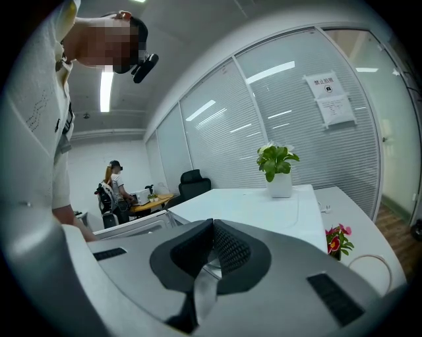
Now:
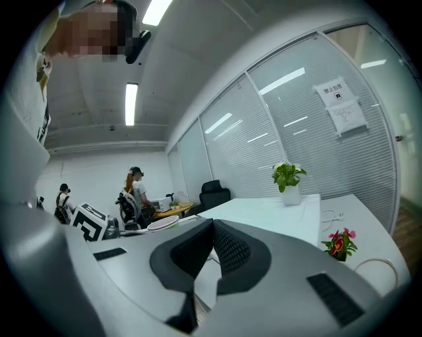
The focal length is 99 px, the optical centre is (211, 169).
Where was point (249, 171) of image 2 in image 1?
[230, 160]
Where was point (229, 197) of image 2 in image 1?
[210, 187]
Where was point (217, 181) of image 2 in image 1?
[197, 170]
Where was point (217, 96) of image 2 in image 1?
[200, 80]
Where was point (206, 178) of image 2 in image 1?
[185, 167]
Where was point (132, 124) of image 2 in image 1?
[108, 110]
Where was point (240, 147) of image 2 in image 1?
[221, 135]
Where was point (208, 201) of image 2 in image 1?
[187, 191]
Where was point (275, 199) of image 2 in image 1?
[260, 190]
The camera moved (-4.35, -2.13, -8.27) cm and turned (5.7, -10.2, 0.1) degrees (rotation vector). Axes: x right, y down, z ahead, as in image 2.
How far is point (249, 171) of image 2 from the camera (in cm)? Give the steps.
Match in image 1: (230, 160)
Lens distortion: small
Without the rotation = (230, 160) rotated by (-5.7, 10.2, -0.1) degrees = (249, 170)
Shift in y = 170 - 171 = -1 px, too small to triangulate
Depth: about 117.4 cm
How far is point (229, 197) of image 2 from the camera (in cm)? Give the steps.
Match in image 1: (210, 187)
Lens distortion: small
Without the rotation = (210, 187) rotated by (-5.7, 10.2, -0.1) degrees = (228, 198)
Shift in x = 228 - 229 = -1 px, too small to triangulate
Depth: about 137.8 cm
